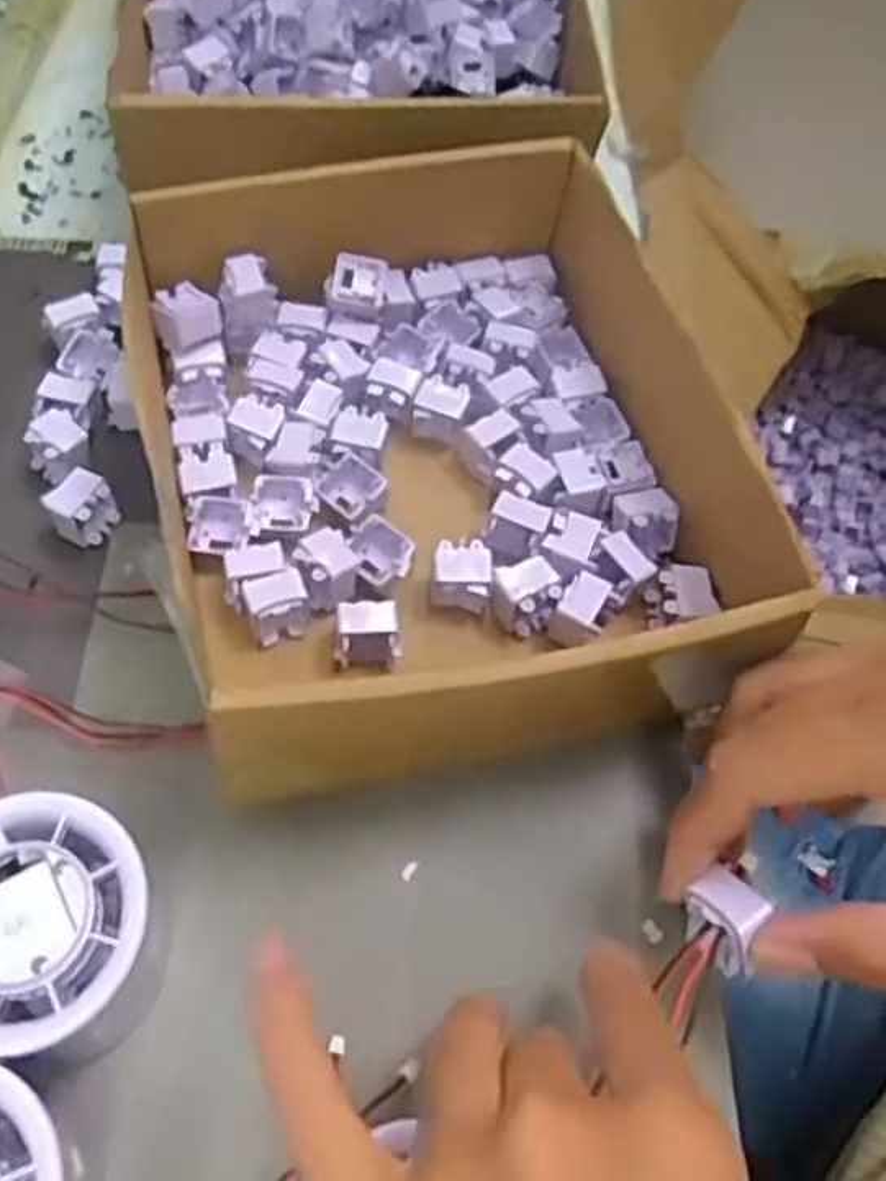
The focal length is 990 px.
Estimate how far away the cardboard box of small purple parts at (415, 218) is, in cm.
34.3
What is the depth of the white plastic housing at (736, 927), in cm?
25.6
